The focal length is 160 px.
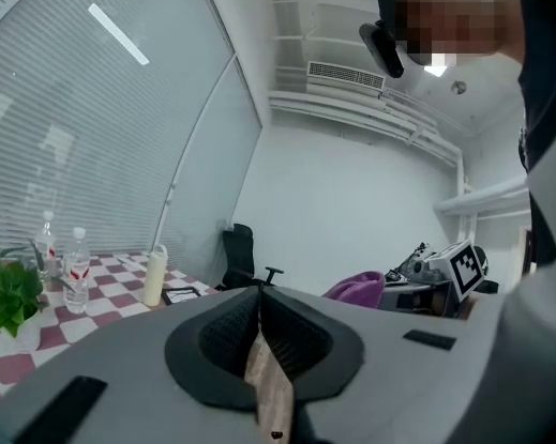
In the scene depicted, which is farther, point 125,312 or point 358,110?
point 358,110

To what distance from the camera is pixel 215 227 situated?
161.3 cm

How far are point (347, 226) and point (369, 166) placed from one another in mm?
945

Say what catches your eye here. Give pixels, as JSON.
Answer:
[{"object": "green plant", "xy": [8, 293]}]

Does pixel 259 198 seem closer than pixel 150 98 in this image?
No

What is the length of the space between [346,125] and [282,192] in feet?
4.938

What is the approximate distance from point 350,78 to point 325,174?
1244 mm

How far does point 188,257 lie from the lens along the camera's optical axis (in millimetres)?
1255

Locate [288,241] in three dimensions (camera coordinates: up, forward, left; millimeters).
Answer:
(-250, 2096, -140)

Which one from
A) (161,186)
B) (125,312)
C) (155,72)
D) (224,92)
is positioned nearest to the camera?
(125,312)

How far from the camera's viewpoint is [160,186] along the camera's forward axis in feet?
2.585

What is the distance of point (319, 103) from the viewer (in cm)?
176.7

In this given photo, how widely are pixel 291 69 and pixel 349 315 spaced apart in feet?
8.922

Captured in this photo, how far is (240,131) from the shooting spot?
4.880ft

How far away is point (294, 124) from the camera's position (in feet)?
7.228

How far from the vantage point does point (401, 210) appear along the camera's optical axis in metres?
2.097

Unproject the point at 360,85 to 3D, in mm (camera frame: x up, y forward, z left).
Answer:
(1514, 1376, -985)

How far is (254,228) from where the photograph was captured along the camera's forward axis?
2.090 metres
